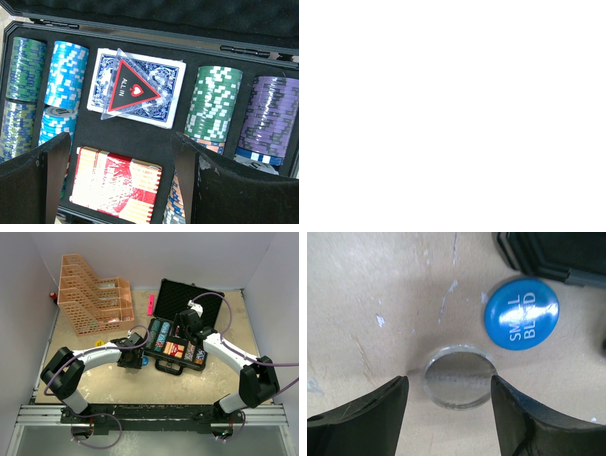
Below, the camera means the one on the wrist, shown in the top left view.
Relative to the gripper, how far over to the left or right is the red deck near (115, 186) in centimeters? Reply in plain English.

0.7 centimetres left to line up with the red deck near (115, 186).

Please report the distance between the lens and the red deck near (115, 186). Report lengths in centimeters. Reply in plain English.

That's 21.2 centimetres.

